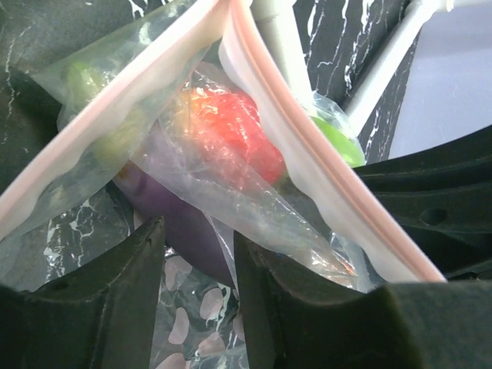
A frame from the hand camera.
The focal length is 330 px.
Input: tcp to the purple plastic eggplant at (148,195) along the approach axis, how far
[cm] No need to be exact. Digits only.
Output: 2
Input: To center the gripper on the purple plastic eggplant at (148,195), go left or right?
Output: left
